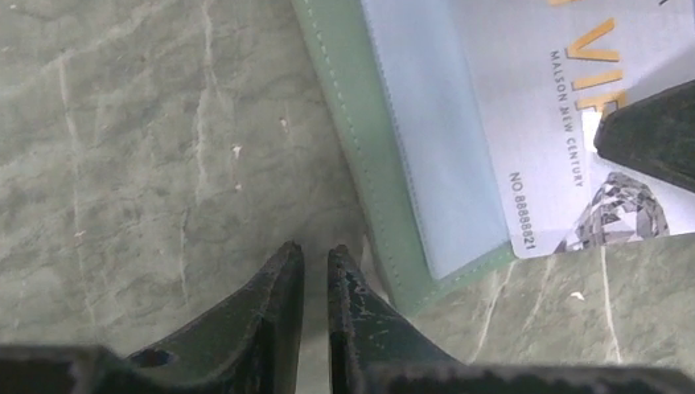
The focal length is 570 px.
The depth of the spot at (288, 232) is 15.2cm.
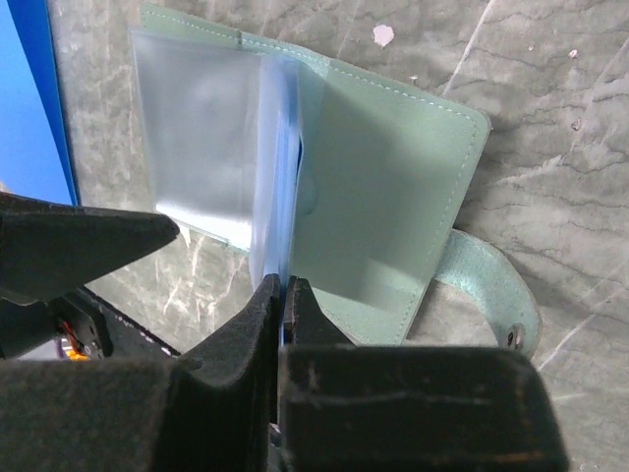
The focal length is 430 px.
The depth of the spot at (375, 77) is 14.4cm.
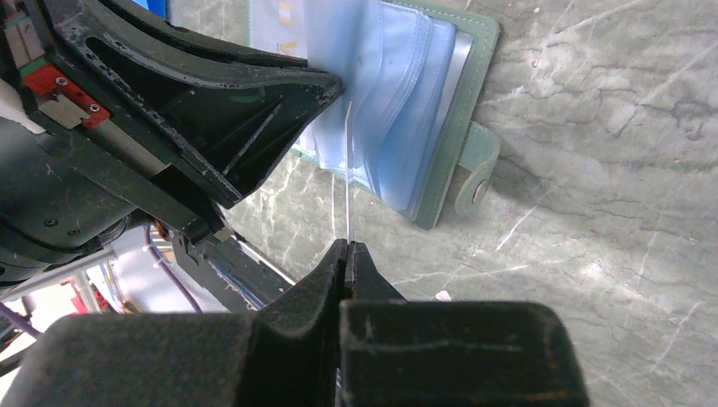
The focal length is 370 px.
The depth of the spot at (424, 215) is 19.6cm.
